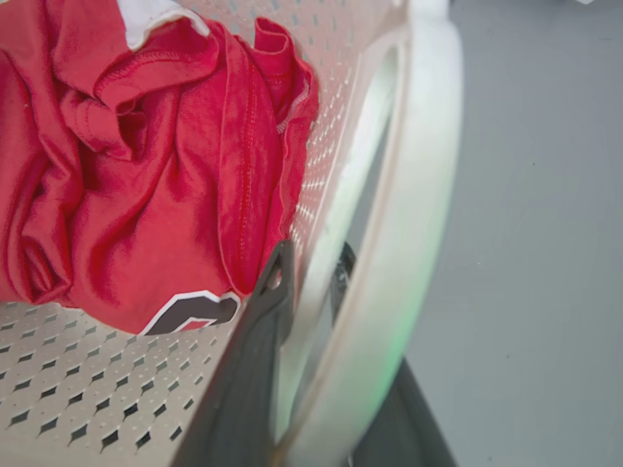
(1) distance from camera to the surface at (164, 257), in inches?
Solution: Roughly 5.8 inches
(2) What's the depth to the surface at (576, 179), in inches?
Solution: Roughly 10.8 inches
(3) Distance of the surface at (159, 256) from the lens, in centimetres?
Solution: Roughly 14.7 centimetres
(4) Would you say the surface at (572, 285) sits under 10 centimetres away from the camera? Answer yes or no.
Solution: No
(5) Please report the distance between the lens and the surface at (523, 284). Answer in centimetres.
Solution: Roughly 27.4 centimetres
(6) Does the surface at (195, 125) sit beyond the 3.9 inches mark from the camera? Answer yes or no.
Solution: Yes
